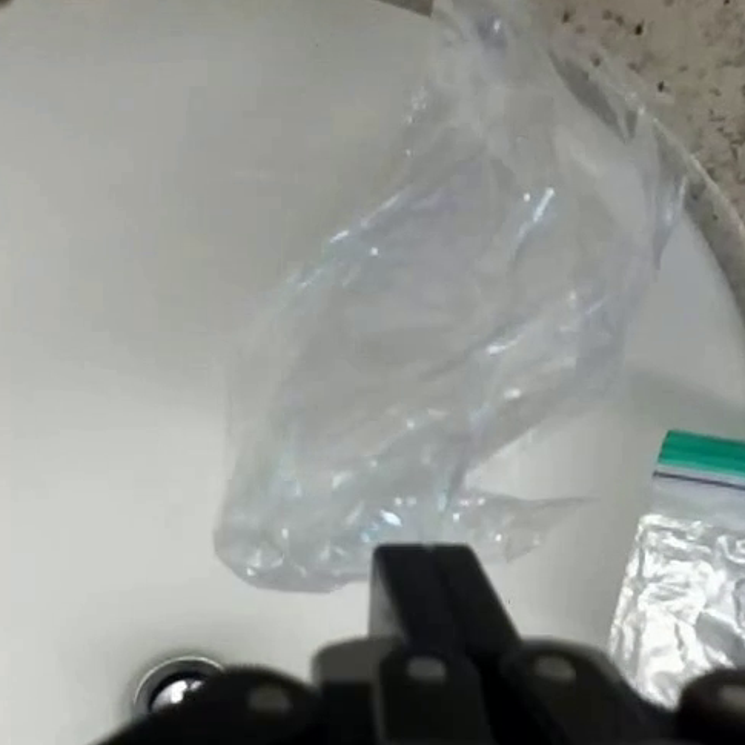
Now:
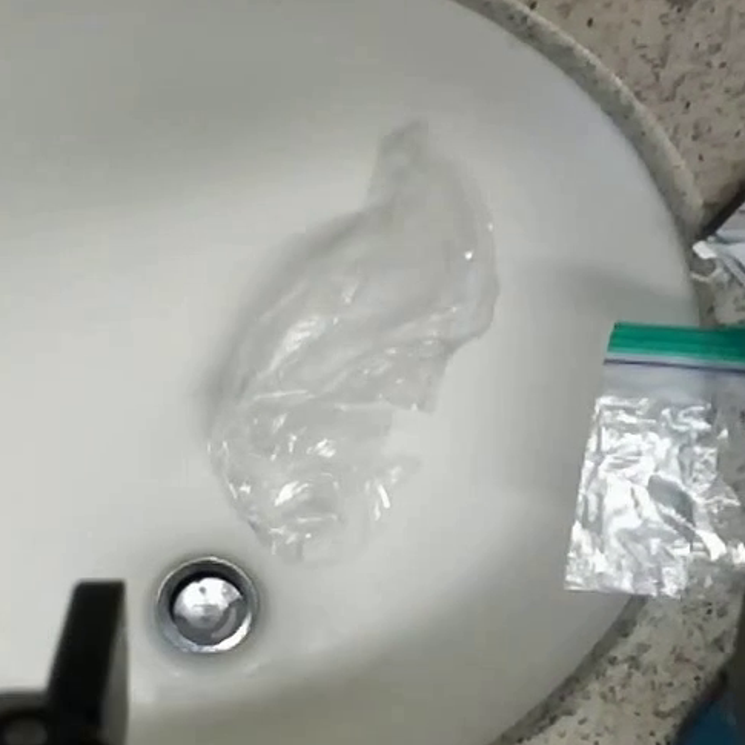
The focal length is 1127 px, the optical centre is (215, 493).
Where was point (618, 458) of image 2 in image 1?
[662, 588]
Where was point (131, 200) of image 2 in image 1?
[127, 243]
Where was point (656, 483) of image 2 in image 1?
[706, 621]
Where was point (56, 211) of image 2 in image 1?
[42, 248]
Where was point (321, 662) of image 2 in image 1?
out of view
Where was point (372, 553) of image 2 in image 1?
hidden
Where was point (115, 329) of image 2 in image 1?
[97, 386]
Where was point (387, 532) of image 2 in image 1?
hidden
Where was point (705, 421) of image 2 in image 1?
out of view
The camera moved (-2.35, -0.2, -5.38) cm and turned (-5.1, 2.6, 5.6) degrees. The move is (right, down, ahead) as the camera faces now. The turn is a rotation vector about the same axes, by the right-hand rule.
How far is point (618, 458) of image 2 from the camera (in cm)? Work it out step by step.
In image 1: (662, 588)
Lens distortion: small
Without the rotation = (662, 588) rotated by (5.1, -2.6, -5.6) degrees = (605, 446)
Shift in x = 605 - 618 = -13 px
Pixels from centre = 605 - 215 = 390 px
Depth = (focal length * move right - pixels from centre * move ahead) / shift = (1127 * (-2.35) - 390 * (-5.38)) / (-13) = (-2648.45 - (-2098.2)) / (-13) = -550.25 / (-13) = 42.3 cm
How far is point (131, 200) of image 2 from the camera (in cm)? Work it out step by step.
In image 1: (127, 243)
Lens distortion: small
Without the rotation = (127, 243) rotated by (5.1, -2.6, -5.6) degrees = (43, 147)
Shift in x = 43 - 131 = -88 px
Pixels from centre = 43 - 215 = -172 px
Depth = (focal length * move right - pixels from centre * move ahead) / shift = (1127 * (-2.35) - (-172) * (-5.38)) / (-88) = (-2648.45 - 925.36) / (-88) = -3573.81 / (-88) = 40.6 cm
